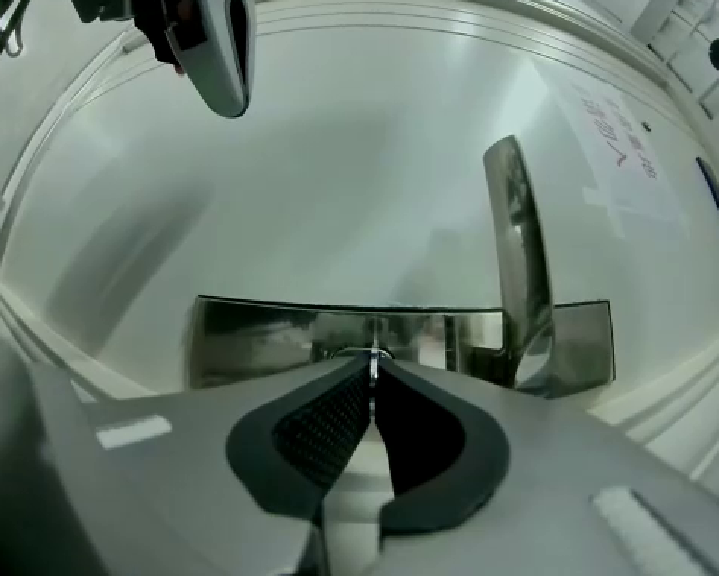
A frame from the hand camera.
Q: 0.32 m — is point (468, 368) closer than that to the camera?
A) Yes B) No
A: A
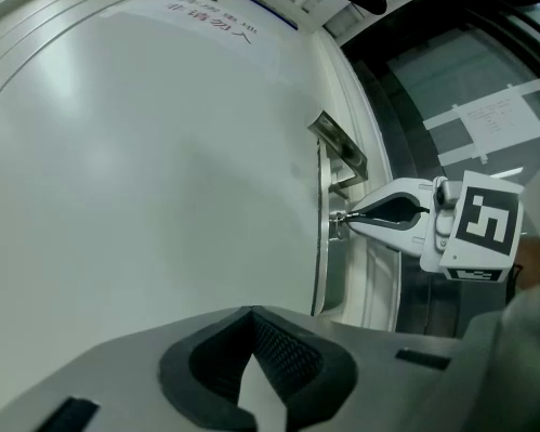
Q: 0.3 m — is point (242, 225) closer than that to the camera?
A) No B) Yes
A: B
